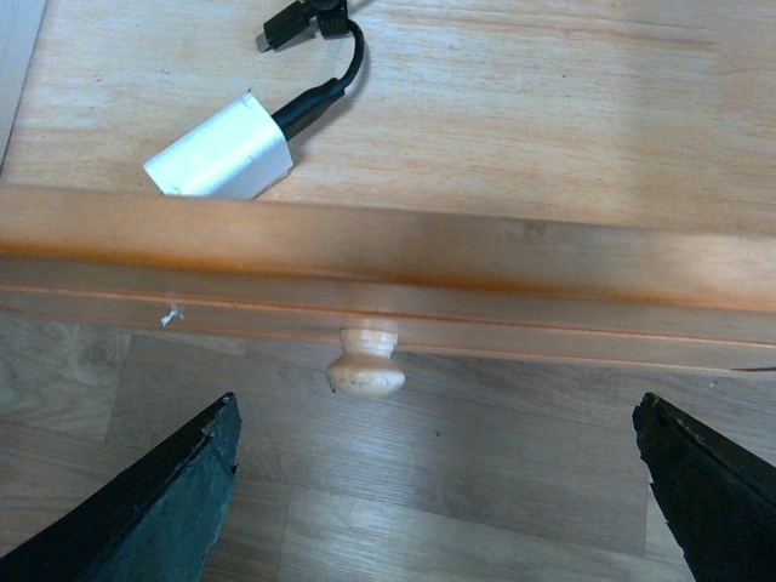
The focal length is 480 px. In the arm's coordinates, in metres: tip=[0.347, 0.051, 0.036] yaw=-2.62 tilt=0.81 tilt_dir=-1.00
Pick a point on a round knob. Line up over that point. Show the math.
Round knob: at (366, 364)
Going straight down, the gripper lands at: (415, 429)
Error right in the picture ≈ -0.016 m
Error up in the picture ≈ 0.014 m
Picture right, in the arm's axes = (cos(yaw), sin(yaw)) = (cos(-2.62), sin(-2.62)) = (-0.867, -0.498)
Picture up, in the arm's axes = (-sin(yaw), cos(yaw)) = (0.498, -0.867)
Move = error right * picture right + error up * picture up = -0.016 * (-0.867, -0.498) + 0.014 * (0.498, -0.867) = (0.021, -0.004) m
Goal = tip + move = (0.347, 0.051) + (0.021, -0.004) = (0.368, 0.047) m
Length of the move = sqrt(0.021^2 + (-0.004)^2) = 0.021 m
Lined up before moving (within 0.02 m)? 0.021 >= 0.02, so no
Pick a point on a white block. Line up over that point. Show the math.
White block: at (226, 153)
Going straight down, the gripper lands at: (415, 429)
Error right in the picture ≈ -0.067 m
Error up in the picture ≈ 0.086 m
Picture right, in the arm's axes = (cos(yaw), sin(yaw)) = (cos(-2.62), sin(-2.62)) = (-0.867, -0.498)
Picture up, in the arm's axes = (-sin(yaw), cos(yaw)) = (0.498, -0.867)
Move = error right * picture right + error up * picture up = -0.067 * (-0.867, -0.498) + 0.086 * (0.498, -0.867) = (0.101, -0.041) m
Goal = tip + move = (0.347, 0.051) + (0.101, -0.041) = (0.448, 0.010) m
Length of the move = sqrt(0.101^2 + (-0.041)^2) = 0.109 m
Lined up before moving (within 0.02 m)? 0.109 >= 0.02, so no
